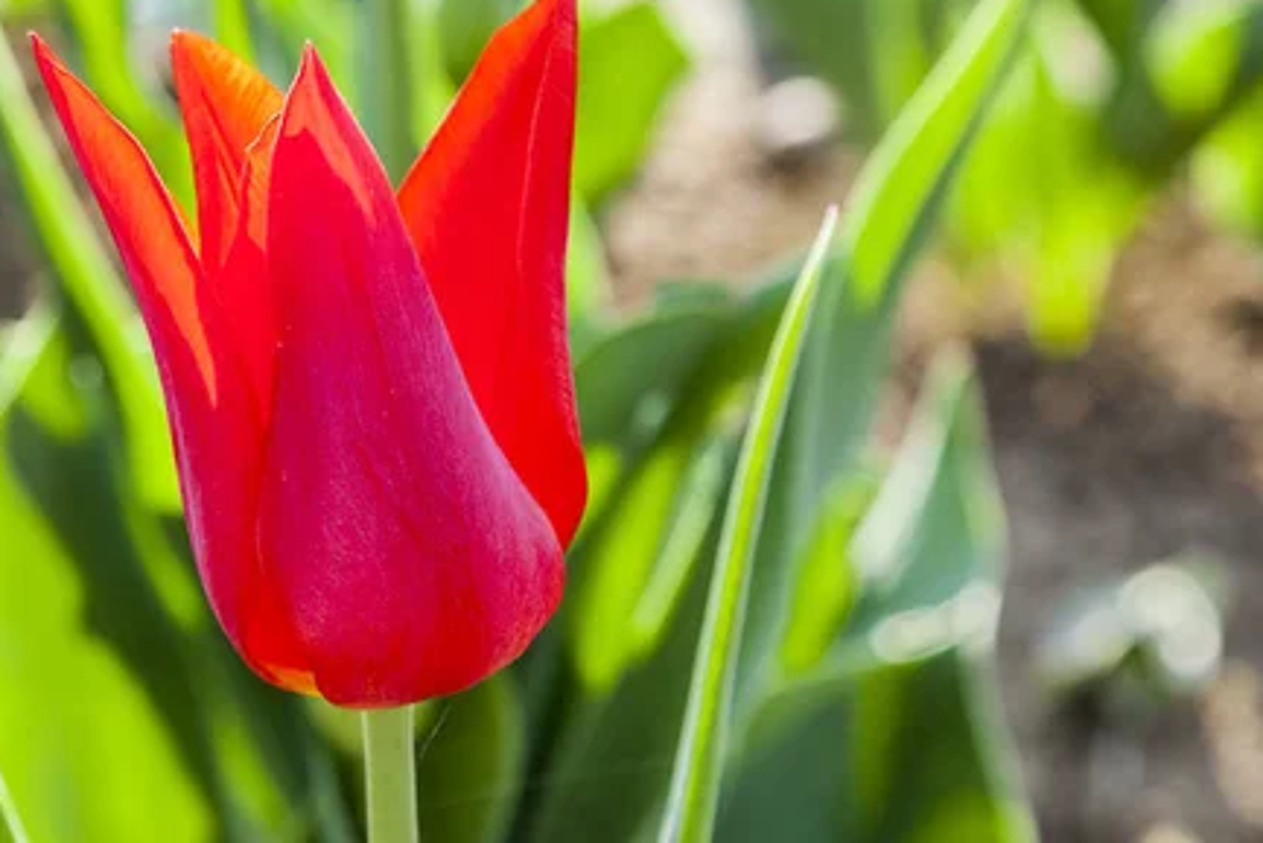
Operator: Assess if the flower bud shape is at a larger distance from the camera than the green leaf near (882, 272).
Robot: no
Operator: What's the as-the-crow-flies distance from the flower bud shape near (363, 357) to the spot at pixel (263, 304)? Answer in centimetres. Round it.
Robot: 1cm
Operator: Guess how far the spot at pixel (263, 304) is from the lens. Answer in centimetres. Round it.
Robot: 32cm
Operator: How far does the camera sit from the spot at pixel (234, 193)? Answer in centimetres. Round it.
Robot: 32cm
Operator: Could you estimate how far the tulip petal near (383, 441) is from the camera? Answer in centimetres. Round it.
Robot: 32cm
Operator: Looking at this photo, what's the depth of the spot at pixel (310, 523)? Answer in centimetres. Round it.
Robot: 32cm
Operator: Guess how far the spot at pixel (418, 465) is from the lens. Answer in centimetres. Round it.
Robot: 32cm
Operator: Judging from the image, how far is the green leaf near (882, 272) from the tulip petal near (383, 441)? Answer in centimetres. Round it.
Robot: 12cm
